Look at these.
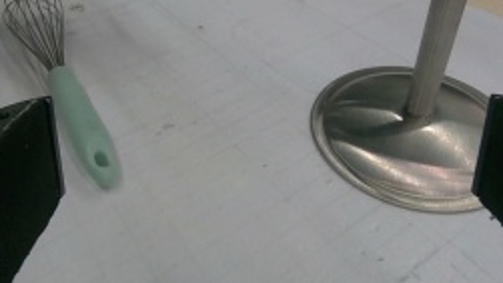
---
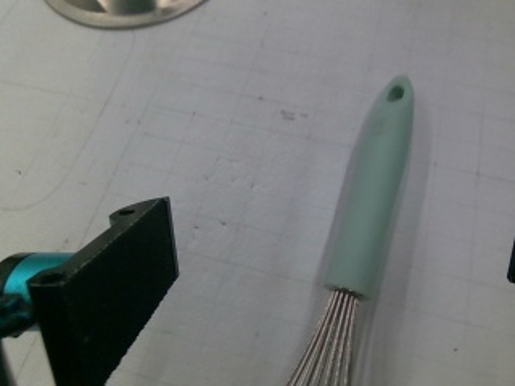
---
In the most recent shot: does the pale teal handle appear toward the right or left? right
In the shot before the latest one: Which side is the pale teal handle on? left
